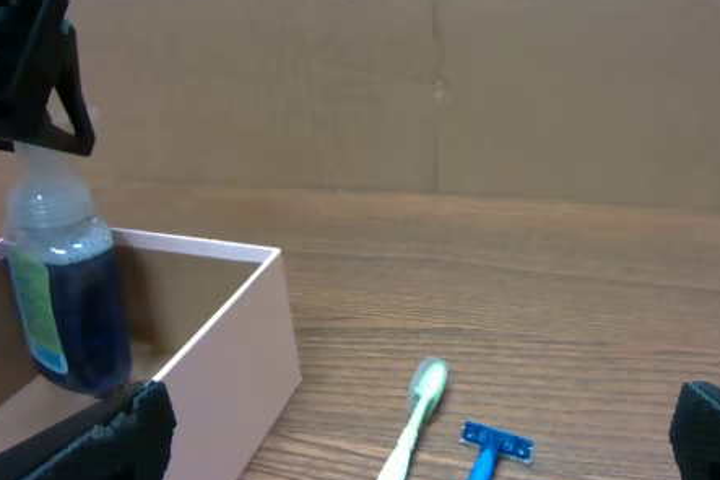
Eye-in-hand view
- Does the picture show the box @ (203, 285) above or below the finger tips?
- Above
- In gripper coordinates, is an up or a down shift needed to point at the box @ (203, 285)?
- Down
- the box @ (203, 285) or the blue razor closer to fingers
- The blue razor
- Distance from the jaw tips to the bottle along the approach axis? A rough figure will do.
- 19 centimetres
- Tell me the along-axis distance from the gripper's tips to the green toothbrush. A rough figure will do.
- 19 centimetres
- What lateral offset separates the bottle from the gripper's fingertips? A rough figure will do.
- Left 20 centimetres
